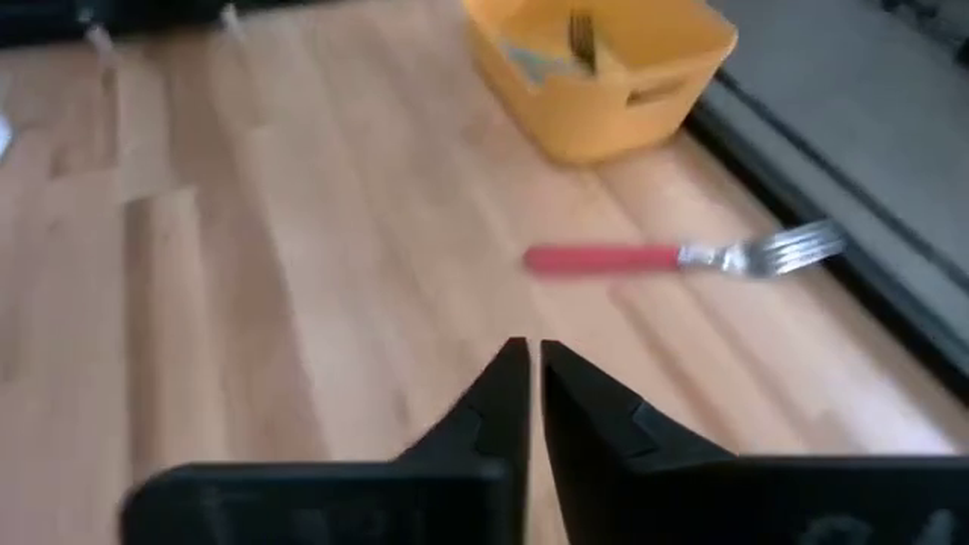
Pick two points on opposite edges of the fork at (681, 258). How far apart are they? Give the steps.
True span ≈ 19.6 cm
Endpoints: (534, 272), (843, 244)
Span in the image = sqrt((843 - 534)^2 + (272 - 244)^2) = 310 px
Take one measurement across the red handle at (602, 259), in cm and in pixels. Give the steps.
True span ≈ 9.7 cm
Endpoints: (524, 259), (677, 259)
Span in the image = 677 - 524 = 153 px
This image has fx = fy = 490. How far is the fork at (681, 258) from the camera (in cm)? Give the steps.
Distance = focal length * true span / span in the image = 490 * 19.6 / 310 = 31.0 cm
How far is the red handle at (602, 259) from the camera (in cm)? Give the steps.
Distance = focal length * true span / span in the image = 490 * 9.7 / 153 = 31.1 cm
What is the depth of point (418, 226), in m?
0.323
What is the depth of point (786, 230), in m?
0.327
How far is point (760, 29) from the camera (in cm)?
226.4
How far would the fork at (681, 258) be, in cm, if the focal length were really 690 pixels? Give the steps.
Distance = focal length * true span / span in the image = 690 * 19.6 / 310 = 43.6 cm
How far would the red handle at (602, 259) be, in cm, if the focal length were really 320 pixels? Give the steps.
Distance = focal length * true span / span in the image = 320 * 9.7 / 153 = 20.3 cm
